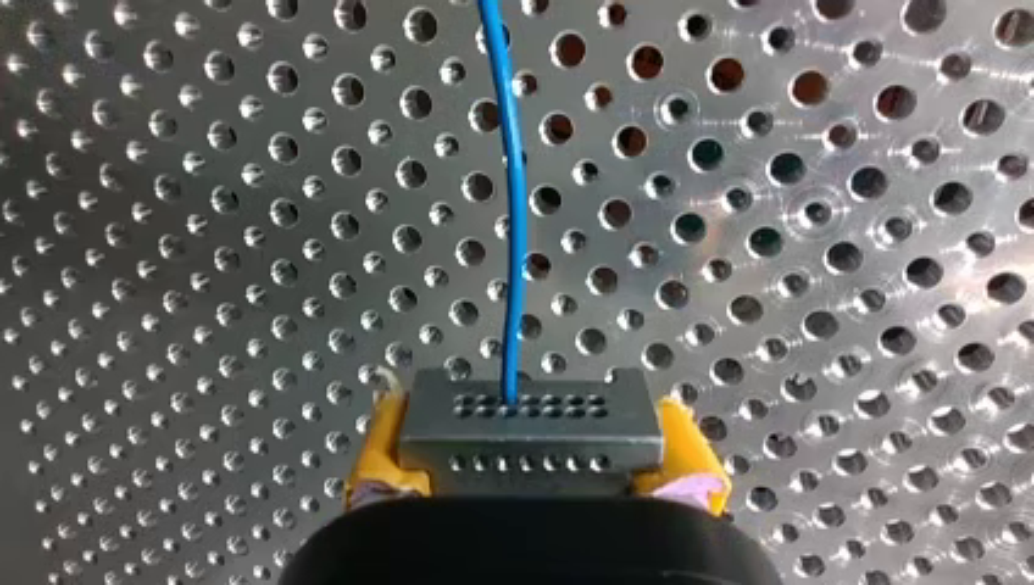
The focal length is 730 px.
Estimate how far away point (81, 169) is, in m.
0.24
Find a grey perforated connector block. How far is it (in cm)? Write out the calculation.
Pixel: (562, 444)
Edge pixels: (401, 432), (659, 432)
Size in pixels = 659 - 401 = 258 px
True size ≈ 4.0 cm
Distance = focal length · true size / size in pixels = 730 · 4.0 / 258 = 11.3 cm
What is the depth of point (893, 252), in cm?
19.1
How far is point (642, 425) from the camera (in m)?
0.11
